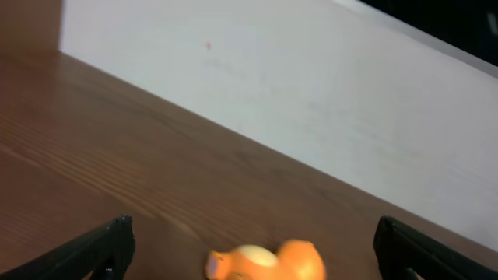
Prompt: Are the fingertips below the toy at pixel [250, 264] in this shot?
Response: no

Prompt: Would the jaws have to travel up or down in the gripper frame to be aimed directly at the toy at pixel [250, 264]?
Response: down

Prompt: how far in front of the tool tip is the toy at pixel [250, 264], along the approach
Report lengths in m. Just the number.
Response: 0.093

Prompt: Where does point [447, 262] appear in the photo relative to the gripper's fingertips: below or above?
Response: below

